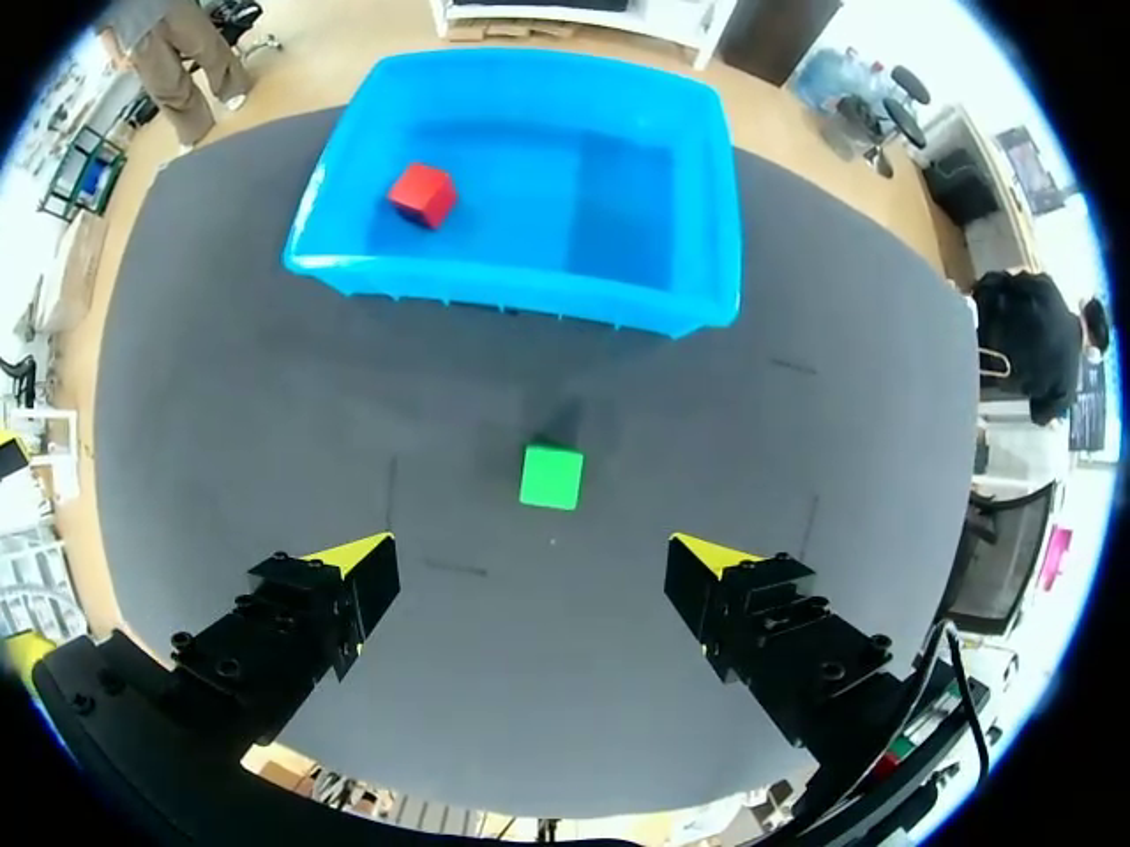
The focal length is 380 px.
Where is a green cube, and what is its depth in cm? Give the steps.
Location: (551, 468)
Endpoints: (547, 507), (555, 446)
Size in pixels = √((555 − 547)² + (507 − 446)²) = 62 px
Actual size ≈ 3.2 cm
Distance = focal length × actual size ÷ size in pixels = 380 × 3.2 ÷ 62 = 19.6 cm
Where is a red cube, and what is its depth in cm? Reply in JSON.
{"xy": [426, 194], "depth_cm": 18.4}
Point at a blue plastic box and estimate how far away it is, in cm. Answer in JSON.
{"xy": [590, 166], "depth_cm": 21.8}
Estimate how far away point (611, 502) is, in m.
0.219
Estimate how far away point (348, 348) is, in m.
0.215
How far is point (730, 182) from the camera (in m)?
0.151
